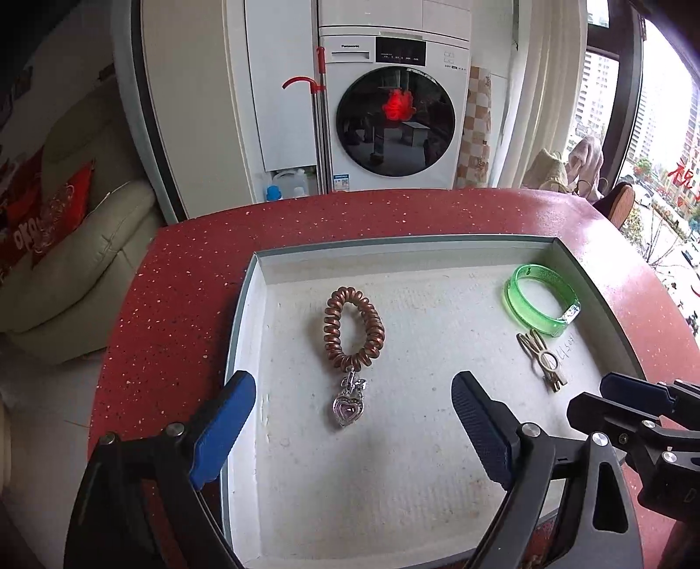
Of the surface at (246, 252) and the surface at (177, 378), the camera is closer to the surface at (177, 378).
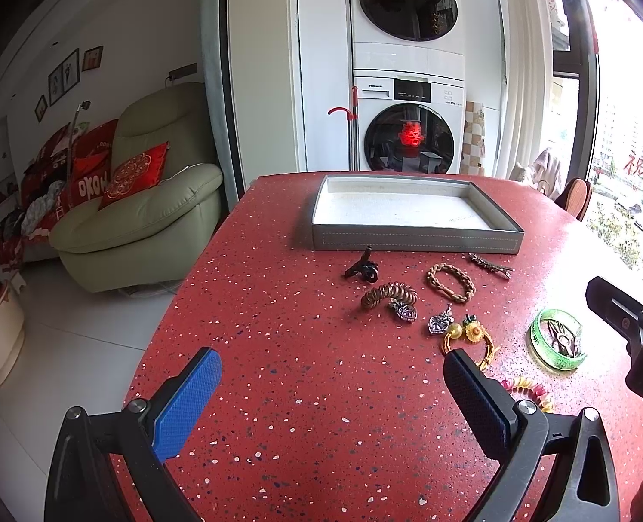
Of the surface at (345, 255) and the surface at (270, 216), the camera is closer to the surface at (345, 255).
